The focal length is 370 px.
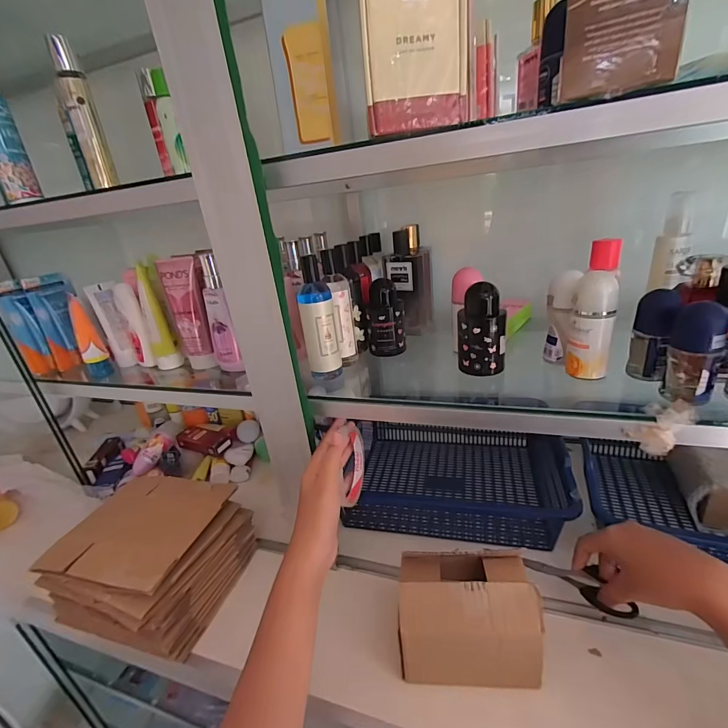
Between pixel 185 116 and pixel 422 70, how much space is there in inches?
7.81

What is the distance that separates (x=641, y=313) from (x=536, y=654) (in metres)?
0.34

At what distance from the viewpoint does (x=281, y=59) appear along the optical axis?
1.104 ft

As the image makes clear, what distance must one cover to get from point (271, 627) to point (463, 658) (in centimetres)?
18.0

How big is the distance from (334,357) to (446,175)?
355 millimetres

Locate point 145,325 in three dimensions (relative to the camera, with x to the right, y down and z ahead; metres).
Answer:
(-0.318, -0.055, 0.546)

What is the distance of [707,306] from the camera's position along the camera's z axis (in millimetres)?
312

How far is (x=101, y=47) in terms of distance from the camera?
2.218 ft

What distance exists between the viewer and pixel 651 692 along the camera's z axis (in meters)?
0.35

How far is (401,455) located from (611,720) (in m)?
0.42

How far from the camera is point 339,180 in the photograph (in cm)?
59.1

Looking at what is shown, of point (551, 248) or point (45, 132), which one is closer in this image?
point (551, 248)

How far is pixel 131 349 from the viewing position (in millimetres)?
587

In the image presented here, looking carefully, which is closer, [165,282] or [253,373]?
[253,373]

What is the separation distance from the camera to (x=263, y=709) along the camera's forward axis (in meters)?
0.30

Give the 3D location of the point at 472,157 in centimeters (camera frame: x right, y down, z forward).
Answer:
(16.4, -31.2, 56.7)

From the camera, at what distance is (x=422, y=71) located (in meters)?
0.28

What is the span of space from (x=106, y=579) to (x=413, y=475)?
445 mm

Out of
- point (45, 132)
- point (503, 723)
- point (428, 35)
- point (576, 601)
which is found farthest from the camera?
point (45, 132)

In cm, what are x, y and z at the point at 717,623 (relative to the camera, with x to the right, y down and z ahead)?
(27.5, 20.1, 29.1)

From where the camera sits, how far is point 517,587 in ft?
1.13

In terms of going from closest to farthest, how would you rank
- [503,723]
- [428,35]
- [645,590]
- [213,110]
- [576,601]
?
[428,35] → [213,110] → [645,590] → [503,723] → [576,601]

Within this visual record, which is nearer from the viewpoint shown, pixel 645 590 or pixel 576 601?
pixel 645 590
